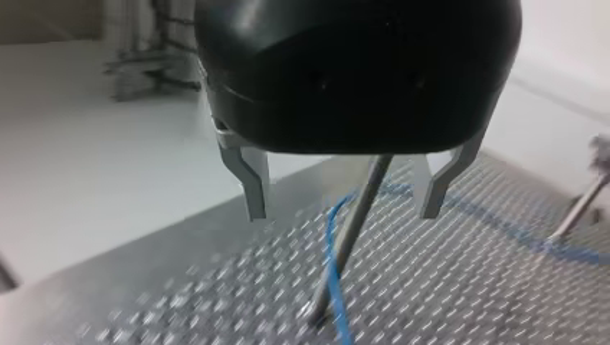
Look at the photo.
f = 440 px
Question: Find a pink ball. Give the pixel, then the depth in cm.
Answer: The camera can't see the pink ball from here.

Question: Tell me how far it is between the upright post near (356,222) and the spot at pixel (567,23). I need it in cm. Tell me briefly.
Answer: 97.5 cm

